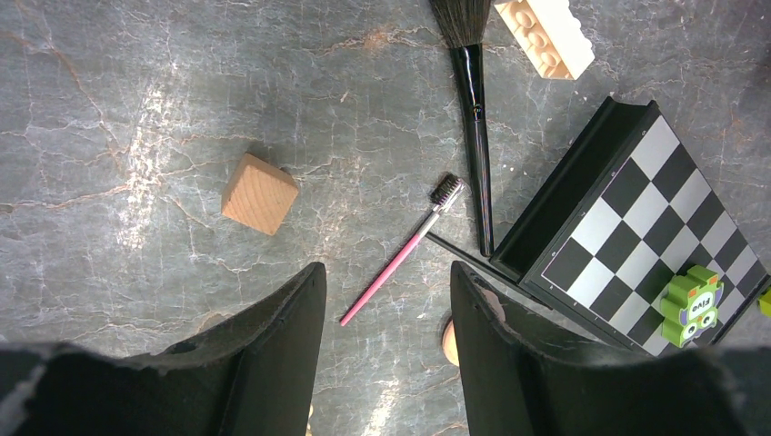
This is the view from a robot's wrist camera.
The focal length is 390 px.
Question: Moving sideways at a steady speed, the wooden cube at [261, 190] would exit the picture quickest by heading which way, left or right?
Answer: Left.

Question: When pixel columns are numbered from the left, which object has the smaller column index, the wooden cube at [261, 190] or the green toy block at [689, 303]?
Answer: The wooden cube.

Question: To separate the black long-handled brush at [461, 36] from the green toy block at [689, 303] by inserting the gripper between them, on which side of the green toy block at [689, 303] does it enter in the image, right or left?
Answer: Left.

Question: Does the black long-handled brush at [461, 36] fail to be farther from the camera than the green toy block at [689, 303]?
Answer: Yes.

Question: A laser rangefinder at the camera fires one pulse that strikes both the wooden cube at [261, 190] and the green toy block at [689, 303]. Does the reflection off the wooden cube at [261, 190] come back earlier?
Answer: Yes.

